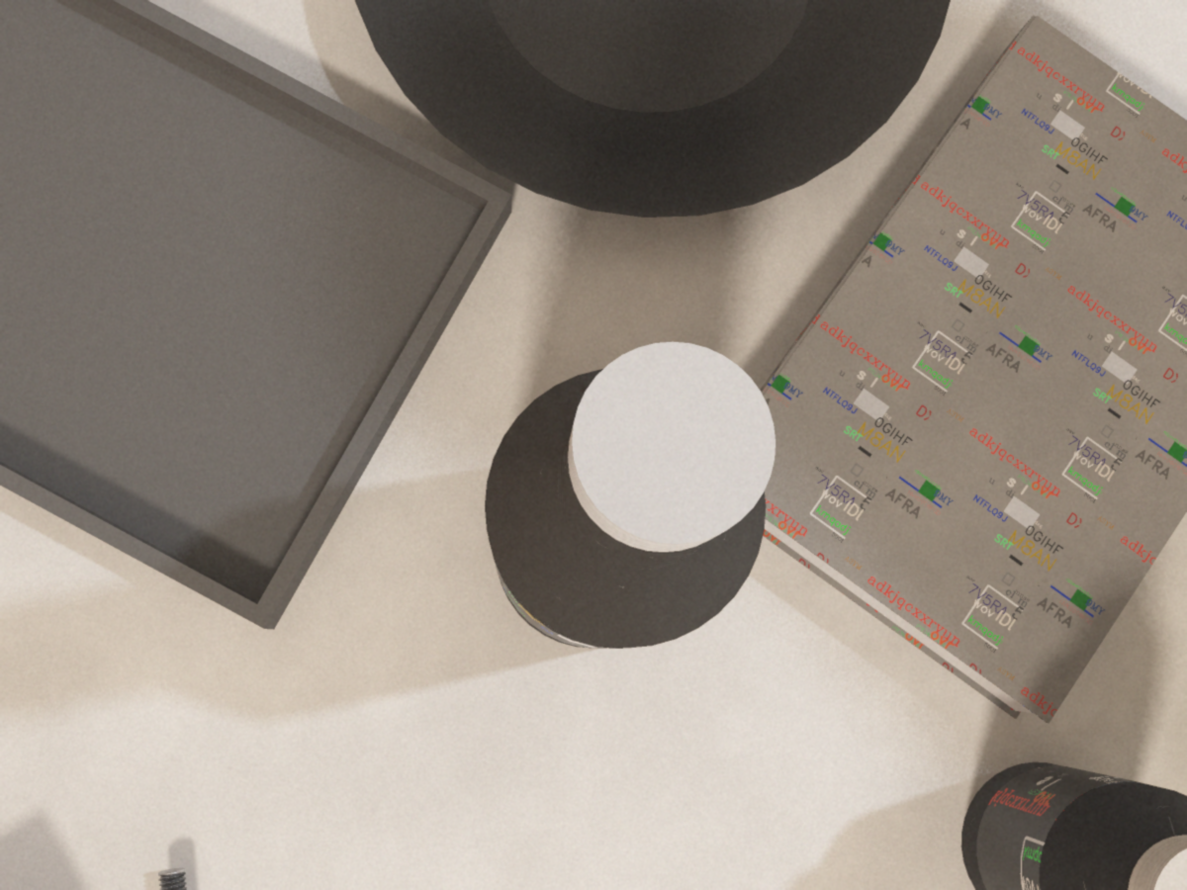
> Is the bottle near (632, 498) or the book near (1002, 382) the nearer one?
the bottle
> Estimate how far the point at (1083, 293) lies from the point at (115, 418) in the physical scene. Round it.
0.30 m
> Where along the depth axis is the point at (115, 418), counting from the camera? Round it.
0.43 m
> How far is the point at (409, 724) from where the picture was taken? Round it.
0.42 m
> Quick one: depth of the point at (972, 344)? Round it.
0.42 m
> From this vantage point, how far off is the point at (955, 508)? Round it.
0.41 m
> How much is the distance from the bottle near (632, 498) to the book near (1002, 382)? Round it.
0.25 m
> Is the point at (1083, 293) less than 0.19 m away from where the picture was taken? (yes/no)
no
